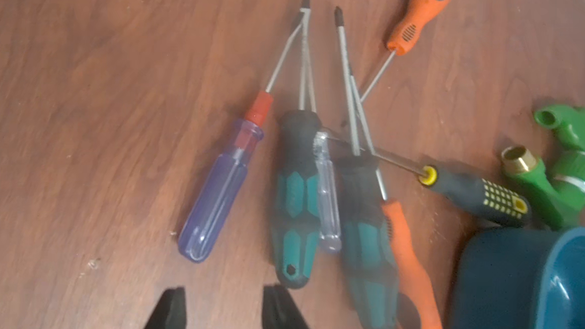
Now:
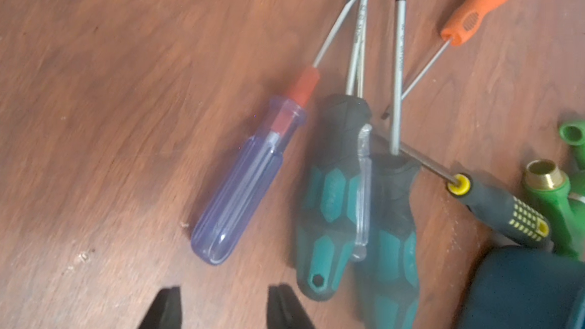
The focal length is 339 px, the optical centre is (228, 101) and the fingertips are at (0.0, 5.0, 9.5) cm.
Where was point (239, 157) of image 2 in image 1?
[212, 172]
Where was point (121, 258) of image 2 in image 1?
[122, 264]
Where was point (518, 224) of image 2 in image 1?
[493, 204]
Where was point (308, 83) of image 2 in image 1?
[263, 105]
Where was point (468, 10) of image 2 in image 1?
[406, 24]
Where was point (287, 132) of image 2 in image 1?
[248, 147]
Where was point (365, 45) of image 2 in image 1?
[311, 67]
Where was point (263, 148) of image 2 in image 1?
[230, 162]
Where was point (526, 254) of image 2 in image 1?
[505, 233]
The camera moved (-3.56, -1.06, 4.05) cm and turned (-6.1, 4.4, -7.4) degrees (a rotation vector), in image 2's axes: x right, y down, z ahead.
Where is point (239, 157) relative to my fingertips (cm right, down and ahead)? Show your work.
Same point in image 1: (212, 172)
Lens distortion: small
Corrected for the turn = (212, 172) rotated by (6.1, -4.4, 7.4) degrees = (180, 131)
Shift in x = 180 − 239 = -59 px
Pixels from centre = 180 − 228 = -48 px
Depth = (focal length × move right − pixels from centre × move ahead) / shift = (339 × (-3.56) − (-48) × 4.05) / (-59) = (-1206.84 − (-194.4)) / (-59) = -1012.44 / (-59) = 17.2 cm
Right of the camera ≈ 0.6 cm
Down from the camera ≈ 2.7 cm
Offset = (right, down, depth) − fingertips = (0.6, 2.7, 17.2) − (0.0, 5.0, 9.5) = (0.6, -2.3, 7.7) cm
Would closing now pinch that exact spot? no
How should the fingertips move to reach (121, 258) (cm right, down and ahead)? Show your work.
Same point in image 1: (122, 264)
Lens distortion: small
Corrected for the turn = (122, 264) rotated by (6.1, -4.4, 7.4) degrees = (80, 209)
Shift in y = 209 − 258 = -49 px
Pixels from centre = 209 − 101 = 108 px
Depth = (focal length × move down − pixels from centre × move ahead) / shift = (339 × (-1.06) − 108 × 4.05) / (-49) = (-359.34 − 437.4) / (-49) = -796.74 / (-49) = 16.3 cm
Right of the camera ≈ -5.1 cm
Down from the camera ≈ 7.0 cm
Offset = (right, down, depth) − fingertips = (-5.1, 7.0, 16.3) − (0.0, 5.0, 9.5) = (-5.1, 2.0, 6.8) cm
Would closing now pinch that exact spot? no
